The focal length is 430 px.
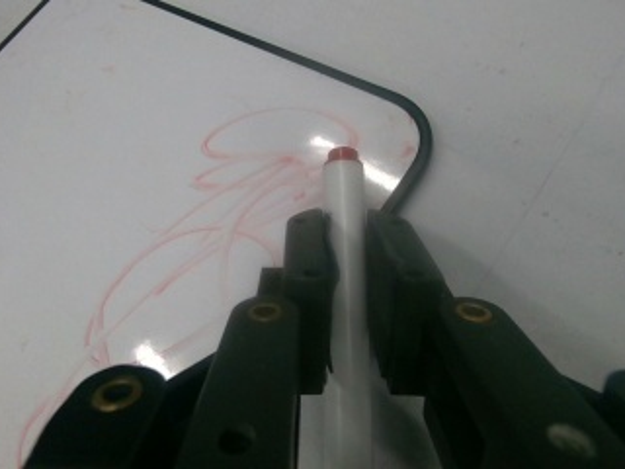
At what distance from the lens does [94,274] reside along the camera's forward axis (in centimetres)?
13.8

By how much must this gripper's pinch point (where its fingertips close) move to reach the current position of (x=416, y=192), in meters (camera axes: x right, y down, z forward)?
(0.022, -0.019, 0.011)

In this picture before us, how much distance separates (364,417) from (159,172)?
4.18 inches

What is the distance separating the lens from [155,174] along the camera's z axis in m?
0.148

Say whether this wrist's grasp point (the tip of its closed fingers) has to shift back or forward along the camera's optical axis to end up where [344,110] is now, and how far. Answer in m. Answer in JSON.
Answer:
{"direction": "forward", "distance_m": 0.026}

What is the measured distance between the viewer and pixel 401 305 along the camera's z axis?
75 millimetres

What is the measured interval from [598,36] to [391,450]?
5.25 inches

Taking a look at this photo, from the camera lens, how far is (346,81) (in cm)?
14.3

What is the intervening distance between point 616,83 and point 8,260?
0.672ft

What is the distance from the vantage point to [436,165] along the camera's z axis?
4.94 inches

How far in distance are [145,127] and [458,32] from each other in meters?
0.115

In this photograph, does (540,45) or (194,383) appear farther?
(540,45)

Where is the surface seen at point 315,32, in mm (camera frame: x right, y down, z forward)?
(1, -75, 157)

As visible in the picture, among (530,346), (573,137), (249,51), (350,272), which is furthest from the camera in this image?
(249,51)

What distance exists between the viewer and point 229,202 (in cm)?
13.6

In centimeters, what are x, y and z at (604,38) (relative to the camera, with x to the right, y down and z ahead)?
(8.9, -6.0, 12.8)

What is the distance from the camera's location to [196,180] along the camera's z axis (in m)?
0.142

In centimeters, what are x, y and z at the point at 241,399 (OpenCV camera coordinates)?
(-0.9, 2.1, 5.4)

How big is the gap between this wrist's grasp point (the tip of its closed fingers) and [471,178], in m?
0.045

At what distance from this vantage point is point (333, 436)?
8.6 centimetres

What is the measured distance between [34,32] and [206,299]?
17.2 cm

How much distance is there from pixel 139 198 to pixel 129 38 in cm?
8.2

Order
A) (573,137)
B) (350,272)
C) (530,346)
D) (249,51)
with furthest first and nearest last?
(249,51)
(573,137)
(350,272)
(530,346)

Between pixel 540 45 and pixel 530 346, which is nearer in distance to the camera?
pixel 530 346

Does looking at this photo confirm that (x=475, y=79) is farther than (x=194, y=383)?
Yes

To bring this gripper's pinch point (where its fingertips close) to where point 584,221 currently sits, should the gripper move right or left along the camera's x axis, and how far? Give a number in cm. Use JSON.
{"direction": "right", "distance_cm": 6.3}

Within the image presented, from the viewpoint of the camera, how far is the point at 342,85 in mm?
142
